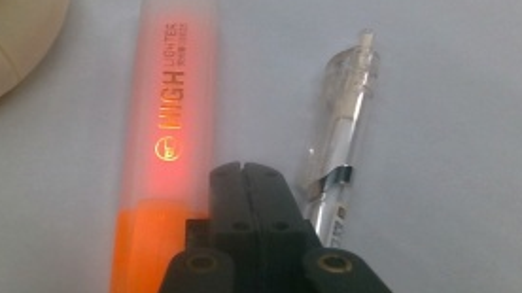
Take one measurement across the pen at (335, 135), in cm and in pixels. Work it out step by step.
Physical size ≈ 1.2 cm
Opposite edges: (318, 132), (358, 140)
Size in the image = √((358 - 318)² + (140 - 132)²) = 41 px
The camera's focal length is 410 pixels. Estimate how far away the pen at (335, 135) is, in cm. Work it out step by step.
Distance from the camera = focal length · physical size / size in the image = 410 · 1.2 / 41 = 12.0 cm
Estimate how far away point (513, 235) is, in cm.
11.6
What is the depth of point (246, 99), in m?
0.132
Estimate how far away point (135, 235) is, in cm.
10.4
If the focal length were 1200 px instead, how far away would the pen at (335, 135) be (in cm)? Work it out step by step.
Distance from the camera = focal length · physical size / size in the image = 1200 · 1.2 / 41 = 35.1 cm
